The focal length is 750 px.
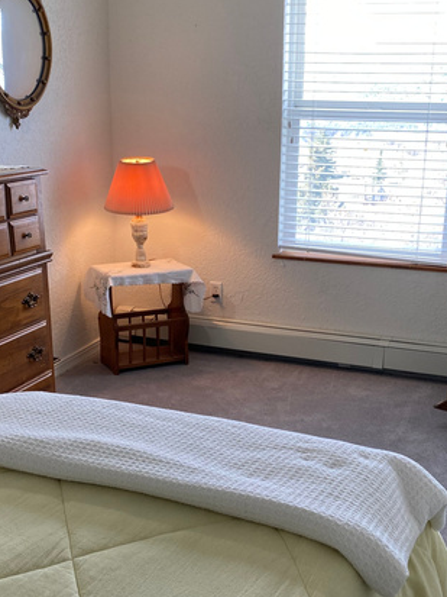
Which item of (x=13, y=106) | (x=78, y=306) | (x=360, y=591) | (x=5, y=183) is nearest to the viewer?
(x=360, y=591)

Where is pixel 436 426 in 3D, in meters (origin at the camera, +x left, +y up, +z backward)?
(-0.92, -0.56, -3.20)

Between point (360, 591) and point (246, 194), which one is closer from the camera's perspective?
point (360, 591)

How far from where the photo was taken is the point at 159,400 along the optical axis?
345 centimetres

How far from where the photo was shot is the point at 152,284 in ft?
13.4

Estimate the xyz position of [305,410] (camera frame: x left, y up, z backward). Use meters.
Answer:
(-0.37, -0.51, -3.37)

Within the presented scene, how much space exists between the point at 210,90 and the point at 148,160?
1.66 ft

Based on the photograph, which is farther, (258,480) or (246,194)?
(246,194)

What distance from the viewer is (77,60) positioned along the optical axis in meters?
3.81

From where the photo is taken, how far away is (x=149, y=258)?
4.23m

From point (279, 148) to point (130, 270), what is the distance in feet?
3.23

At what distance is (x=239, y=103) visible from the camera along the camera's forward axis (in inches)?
154

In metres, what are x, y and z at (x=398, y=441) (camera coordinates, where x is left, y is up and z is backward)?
(-0.72, -0.59, -3.05)

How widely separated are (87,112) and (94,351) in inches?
49.3

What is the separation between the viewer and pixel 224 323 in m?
4.16

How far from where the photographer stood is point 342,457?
1484 mm

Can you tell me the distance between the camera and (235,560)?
118 centimetres

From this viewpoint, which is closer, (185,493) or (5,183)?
(185,493)

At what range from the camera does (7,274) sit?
109 inches

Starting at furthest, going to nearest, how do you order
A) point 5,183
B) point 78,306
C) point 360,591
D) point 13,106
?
point 78,306 → point 13,106 → point 5,183 → point 360,591

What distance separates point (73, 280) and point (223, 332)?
0.86 metres

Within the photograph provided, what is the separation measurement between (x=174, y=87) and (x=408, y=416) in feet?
6.81

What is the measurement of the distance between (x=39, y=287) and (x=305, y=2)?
1.93 m
